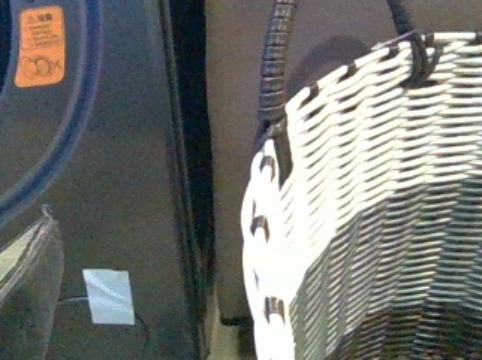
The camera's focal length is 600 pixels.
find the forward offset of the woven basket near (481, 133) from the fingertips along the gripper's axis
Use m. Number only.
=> 0.267
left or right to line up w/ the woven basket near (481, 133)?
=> right
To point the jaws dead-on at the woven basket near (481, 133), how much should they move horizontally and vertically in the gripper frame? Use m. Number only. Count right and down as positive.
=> 0.156, 0.160
